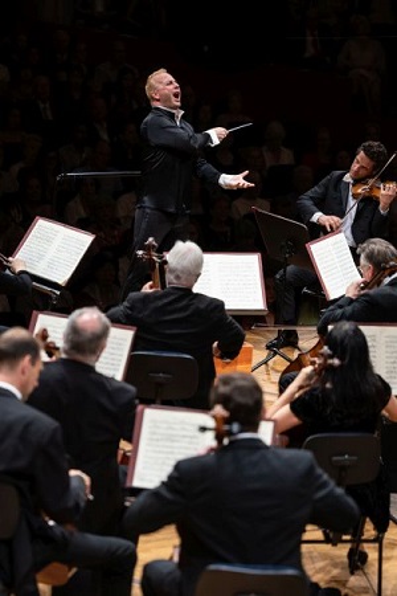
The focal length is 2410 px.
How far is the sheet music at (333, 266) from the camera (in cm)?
1229.7
